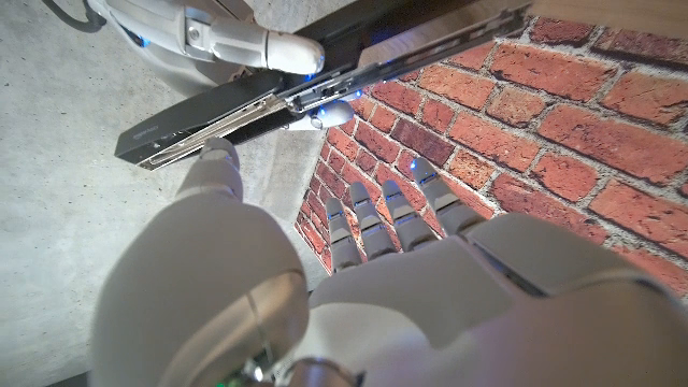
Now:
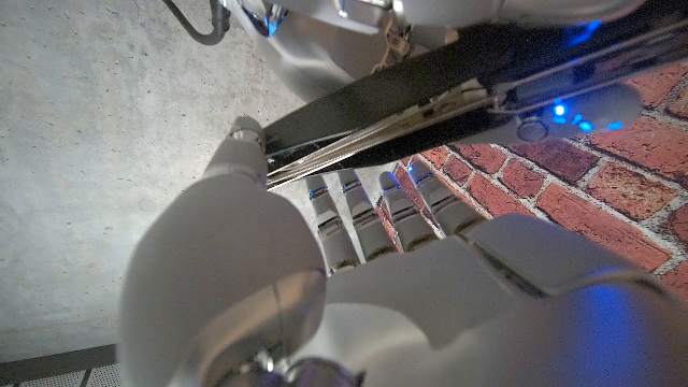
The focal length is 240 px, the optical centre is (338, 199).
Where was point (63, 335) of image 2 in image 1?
out of view
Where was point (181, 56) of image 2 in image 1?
[53, 45]
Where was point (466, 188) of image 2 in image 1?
[373, 177]
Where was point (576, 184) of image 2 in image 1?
[443, 167]
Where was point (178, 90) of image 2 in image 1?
[53, 84]
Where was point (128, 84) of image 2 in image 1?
out of view
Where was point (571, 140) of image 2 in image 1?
[438, 134]
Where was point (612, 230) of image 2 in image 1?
[465, 198]
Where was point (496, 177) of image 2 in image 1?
[393, 166]
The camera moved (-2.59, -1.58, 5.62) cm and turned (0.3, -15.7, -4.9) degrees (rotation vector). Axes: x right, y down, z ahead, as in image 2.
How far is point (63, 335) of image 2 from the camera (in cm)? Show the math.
Match in image 1: out of view, so can't triangulate
Depth by eye: about 91.4 cm
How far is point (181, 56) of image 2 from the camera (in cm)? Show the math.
Match in image 1: (53, 45)
Lens distortion: small, but non-square pixels can throw off triangulation
Depth by eye: about 57.6 cm
